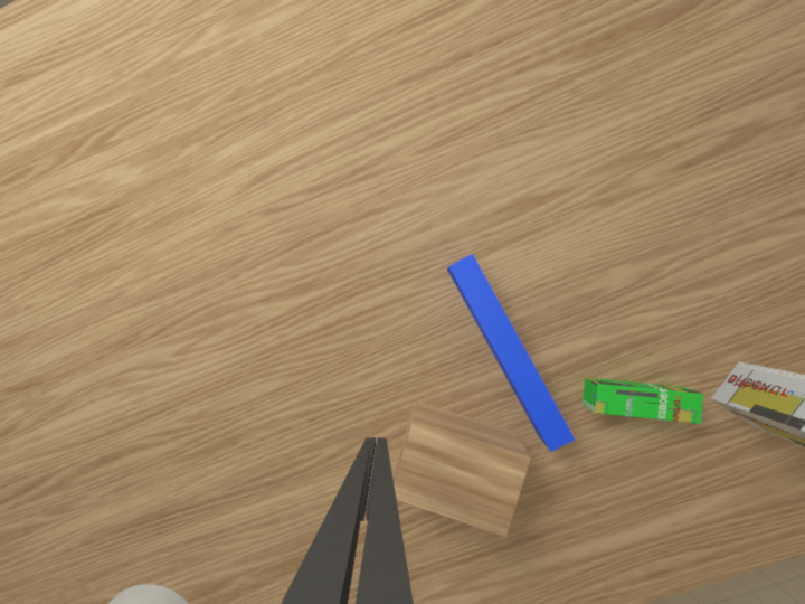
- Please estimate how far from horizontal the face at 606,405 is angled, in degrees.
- 0 degrees
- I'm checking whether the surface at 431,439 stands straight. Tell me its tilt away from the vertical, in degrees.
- 90 degrees
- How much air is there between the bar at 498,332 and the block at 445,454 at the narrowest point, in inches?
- 0.5 inches
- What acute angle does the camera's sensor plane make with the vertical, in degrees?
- 85 degrees
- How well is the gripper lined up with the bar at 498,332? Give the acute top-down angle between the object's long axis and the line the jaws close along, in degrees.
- 61 degrees
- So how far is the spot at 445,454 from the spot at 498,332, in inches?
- 3.3 inches
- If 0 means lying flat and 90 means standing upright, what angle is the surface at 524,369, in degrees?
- 0 degrees
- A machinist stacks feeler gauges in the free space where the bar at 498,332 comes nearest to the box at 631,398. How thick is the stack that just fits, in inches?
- 0.8 inches
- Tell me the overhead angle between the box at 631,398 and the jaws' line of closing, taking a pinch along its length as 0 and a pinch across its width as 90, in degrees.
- 4 degrees
